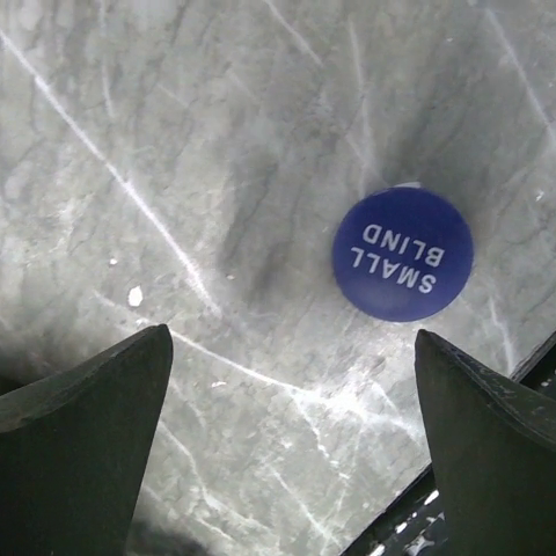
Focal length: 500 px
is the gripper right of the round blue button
No
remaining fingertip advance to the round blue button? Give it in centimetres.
4 centimeters
